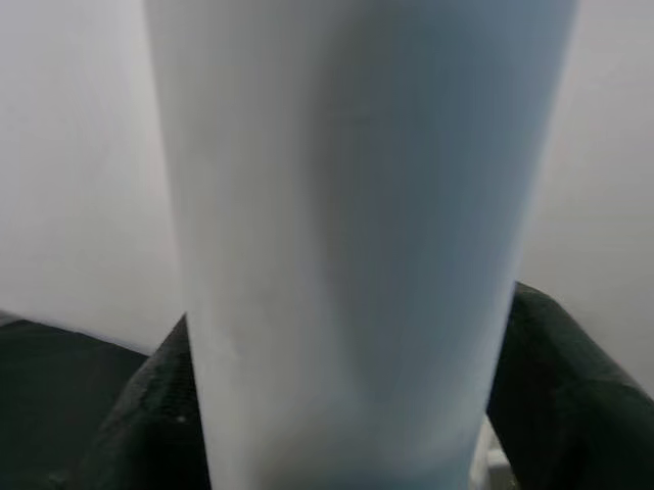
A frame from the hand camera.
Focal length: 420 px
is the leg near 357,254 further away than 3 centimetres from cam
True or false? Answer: true
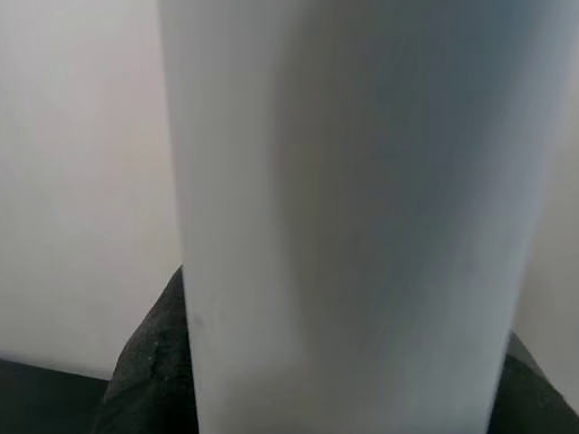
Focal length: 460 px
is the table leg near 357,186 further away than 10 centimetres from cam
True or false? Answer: false
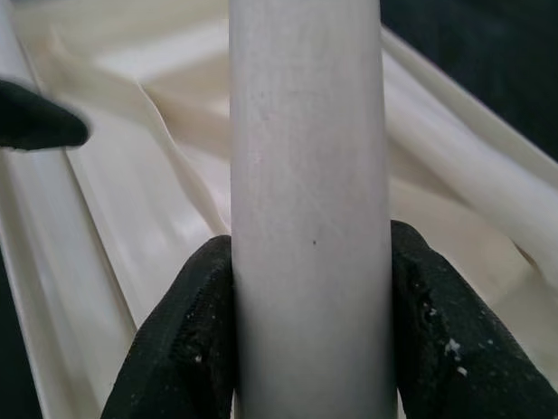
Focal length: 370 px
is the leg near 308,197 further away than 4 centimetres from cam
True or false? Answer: true
